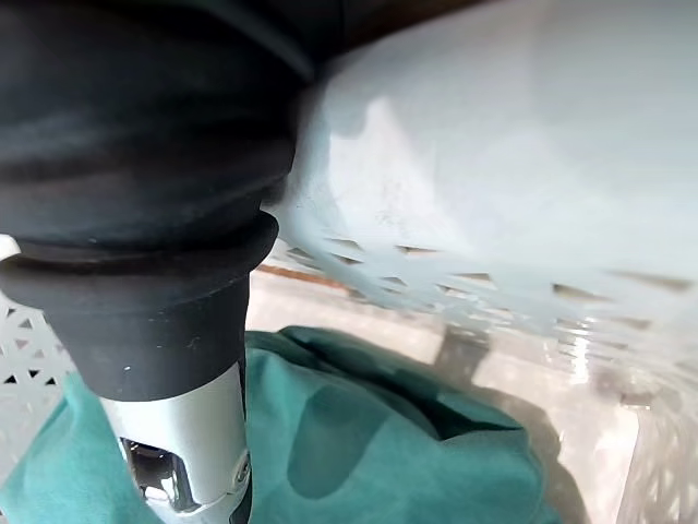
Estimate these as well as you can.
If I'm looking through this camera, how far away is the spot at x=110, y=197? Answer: 45 millimeters
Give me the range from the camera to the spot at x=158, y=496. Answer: 73 millimeters
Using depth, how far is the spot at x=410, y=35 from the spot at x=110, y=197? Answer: 50 millimeters
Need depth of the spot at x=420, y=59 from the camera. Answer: 50 millimeters
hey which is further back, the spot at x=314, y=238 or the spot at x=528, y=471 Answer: The spot at x=528, y=471
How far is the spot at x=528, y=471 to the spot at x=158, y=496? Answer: 125 millimeters
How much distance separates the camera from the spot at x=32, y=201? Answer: 44 millimeters
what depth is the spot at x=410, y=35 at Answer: 51 millimeters
